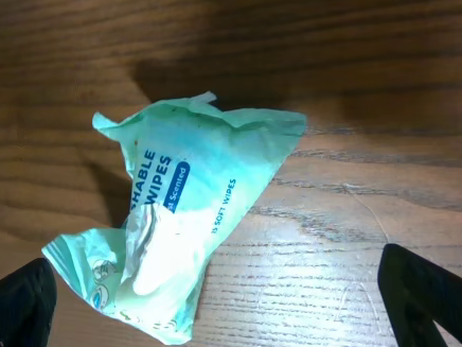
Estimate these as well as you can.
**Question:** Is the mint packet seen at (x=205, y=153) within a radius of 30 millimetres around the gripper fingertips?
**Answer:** No.

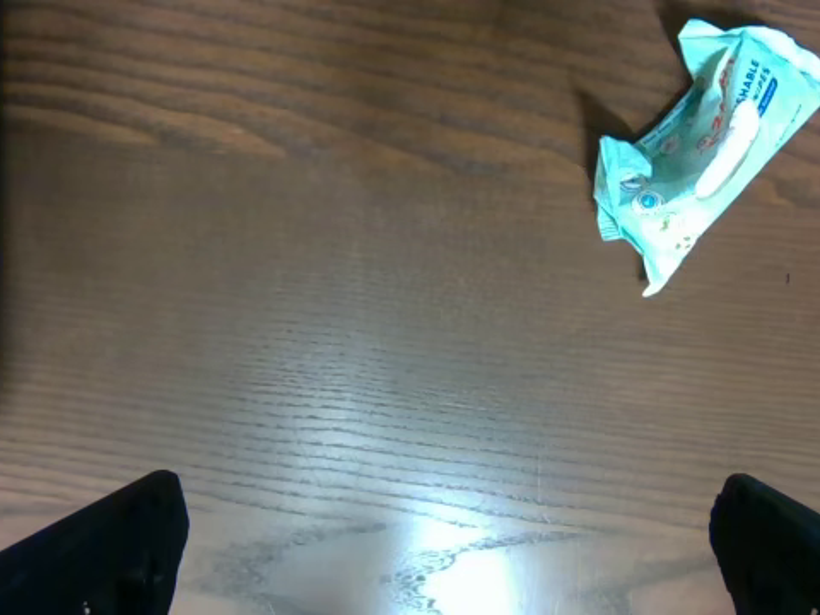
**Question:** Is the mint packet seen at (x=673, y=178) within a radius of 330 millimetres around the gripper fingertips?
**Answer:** Yes.

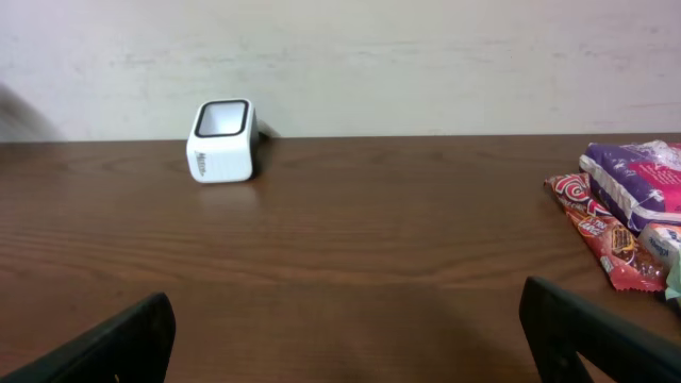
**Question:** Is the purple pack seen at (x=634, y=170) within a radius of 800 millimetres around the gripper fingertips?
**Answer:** Yes.

